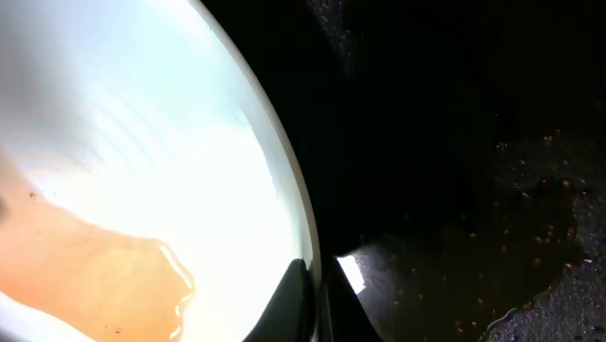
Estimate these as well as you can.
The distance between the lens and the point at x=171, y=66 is 0.09 m.
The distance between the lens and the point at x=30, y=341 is 0.15 m.
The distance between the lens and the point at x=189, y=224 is 0.11 m.
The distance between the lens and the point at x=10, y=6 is 0.10 m.
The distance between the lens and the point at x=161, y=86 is 0.09 m.
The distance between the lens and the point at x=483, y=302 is 0.09 m.
